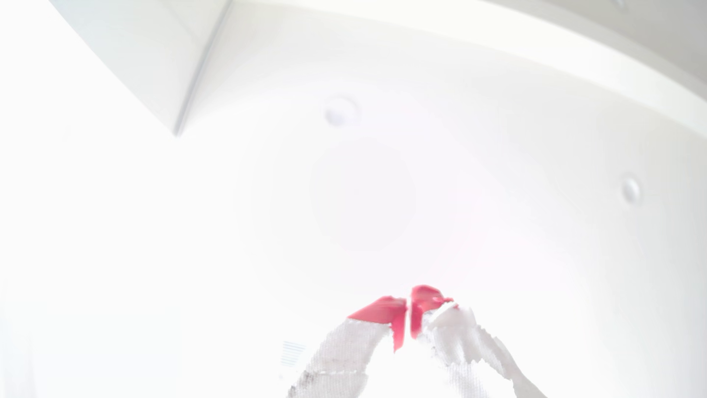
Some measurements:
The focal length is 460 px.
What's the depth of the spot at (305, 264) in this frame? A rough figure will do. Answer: 32 cm.
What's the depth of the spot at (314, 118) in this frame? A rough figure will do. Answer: 33 cm.
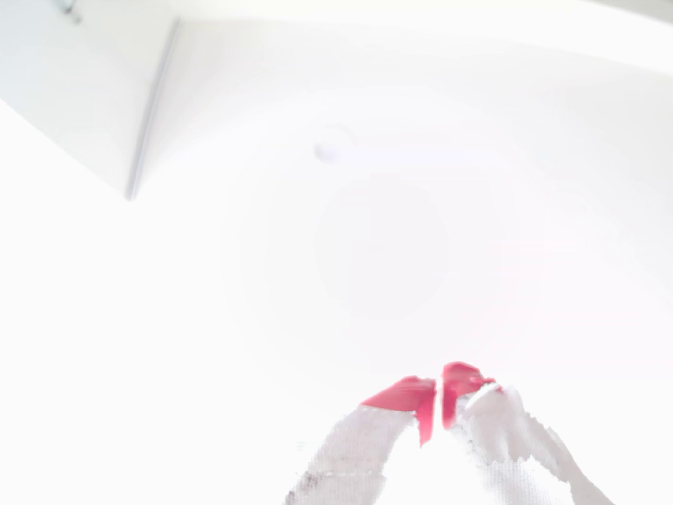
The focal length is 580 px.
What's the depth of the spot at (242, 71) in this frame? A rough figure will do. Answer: 35 cm.
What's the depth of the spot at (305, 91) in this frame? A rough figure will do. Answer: 34 cm.
